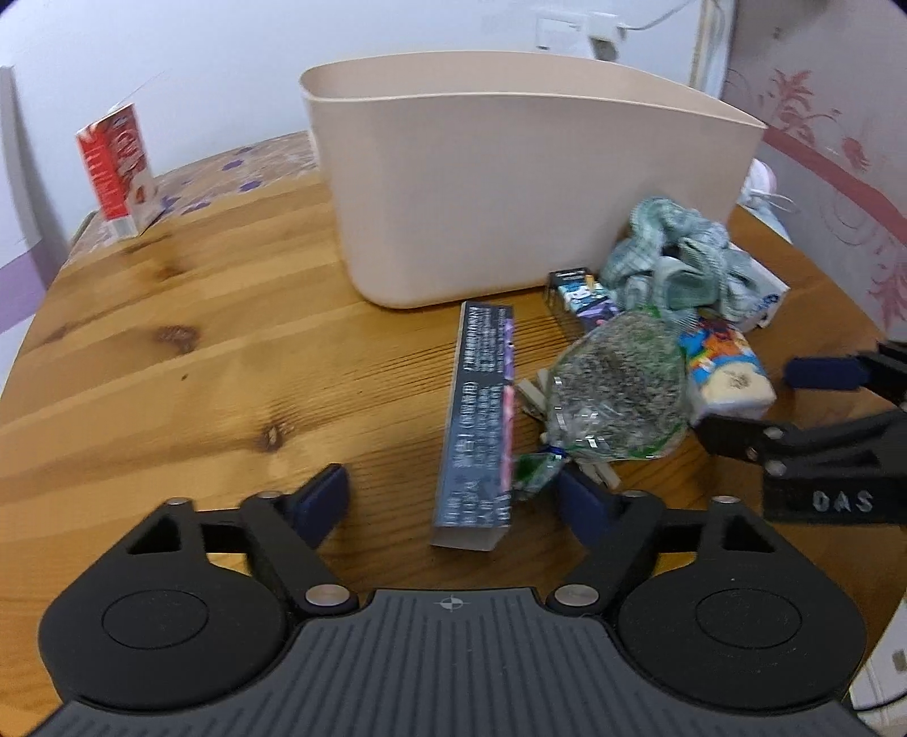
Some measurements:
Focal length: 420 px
Query: The dark printed box located at (474, 482) to the red carton located at (130, 198), how far, in m?
Result: 0.410
Query: For the red carton and the dark printed box located at (474, 482), whose distance to the camera is larger?
Result: red carton
Query: I'm about to grab the dark printed box located at (474, 482). How wide is it, in m?
Result: 0.024
